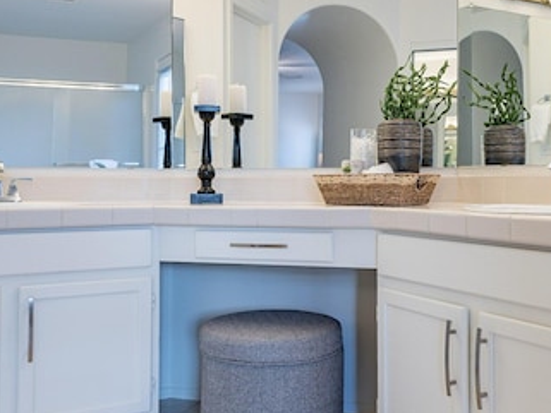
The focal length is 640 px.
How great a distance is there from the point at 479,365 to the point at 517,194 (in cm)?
75

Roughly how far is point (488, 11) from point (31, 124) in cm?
176

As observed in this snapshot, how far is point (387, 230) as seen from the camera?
72.2 inches

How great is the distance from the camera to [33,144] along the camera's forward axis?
2.56m

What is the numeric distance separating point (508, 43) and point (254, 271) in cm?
131

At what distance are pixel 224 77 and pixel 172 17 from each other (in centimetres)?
33

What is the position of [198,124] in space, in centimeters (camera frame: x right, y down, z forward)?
(-30, -33, 260)

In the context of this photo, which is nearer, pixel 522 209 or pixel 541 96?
pixel 522 209

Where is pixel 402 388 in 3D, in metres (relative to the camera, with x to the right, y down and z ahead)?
(0.36, 0.51, 1.77)

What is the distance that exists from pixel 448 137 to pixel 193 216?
0.97m

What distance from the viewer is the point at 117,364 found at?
208cm

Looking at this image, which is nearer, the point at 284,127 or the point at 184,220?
the point at 184,220

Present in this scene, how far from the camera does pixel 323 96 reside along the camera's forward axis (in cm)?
246

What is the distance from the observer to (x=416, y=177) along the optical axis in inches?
80.9

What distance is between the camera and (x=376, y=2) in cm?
238

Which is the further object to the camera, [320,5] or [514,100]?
[320,5]

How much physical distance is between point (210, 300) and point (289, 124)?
792 mm

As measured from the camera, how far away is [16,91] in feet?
8.37

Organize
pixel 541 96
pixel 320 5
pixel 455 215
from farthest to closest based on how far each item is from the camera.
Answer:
pixel 320 5, pixel 541 96, pixel 455 215

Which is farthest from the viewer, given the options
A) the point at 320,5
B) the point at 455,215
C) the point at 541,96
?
the point at 320,5

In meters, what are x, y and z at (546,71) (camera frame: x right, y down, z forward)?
(0.86, -0.43, 1.92)

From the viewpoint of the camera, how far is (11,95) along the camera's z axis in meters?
2.55

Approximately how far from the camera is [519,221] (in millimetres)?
1332
